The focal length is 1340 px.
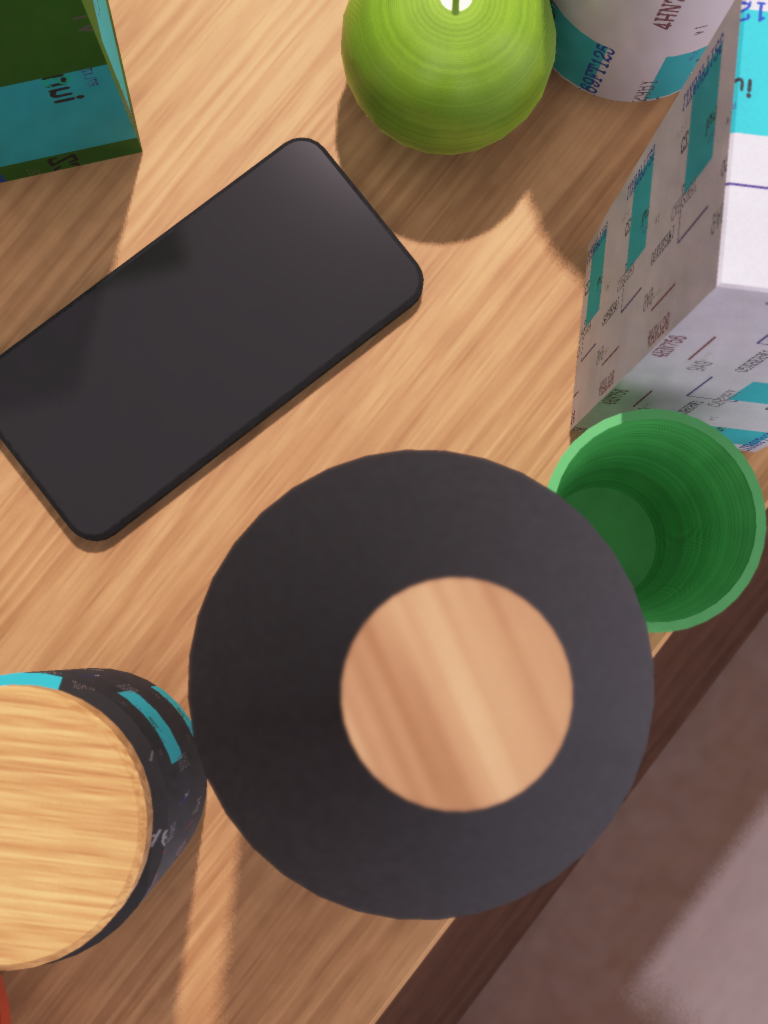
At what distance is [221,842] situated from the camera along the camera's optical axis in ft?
1.56

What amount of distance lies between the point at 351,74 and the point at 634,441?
0.16 m

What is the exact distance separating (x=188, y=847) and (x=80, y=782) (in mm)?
136

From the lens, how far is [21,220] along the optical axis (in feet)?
1.63

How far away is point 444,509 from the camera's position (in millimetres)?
228

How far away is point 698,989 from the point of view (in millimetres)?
850

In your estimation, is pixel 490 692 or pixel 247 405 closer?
pixel 490 692

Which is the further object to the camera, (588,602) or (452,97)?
(452,97)

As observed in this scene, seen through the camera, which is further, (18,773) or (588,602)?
(18,773)

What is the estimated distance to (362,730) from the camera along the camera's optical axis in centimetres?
17.2

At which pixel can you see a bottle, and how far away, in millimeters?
[421,684], 173 millimeters

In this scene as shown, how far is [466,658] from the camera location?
17.4cm

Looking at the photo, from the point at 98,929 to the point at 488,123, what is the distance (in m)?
0.29

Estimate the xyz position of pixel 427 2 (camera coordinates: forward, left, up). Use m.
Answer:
(0.437, -0.014, 0.167)

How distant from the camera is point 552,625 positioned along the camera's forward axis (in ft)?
0.68

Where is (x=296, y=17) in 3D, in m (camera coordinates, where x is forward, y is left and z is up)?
(0.507, 0.033, 0.188)

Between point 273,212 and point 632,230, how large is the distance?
14.3 cm

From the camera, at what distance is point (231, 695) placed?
232 mm
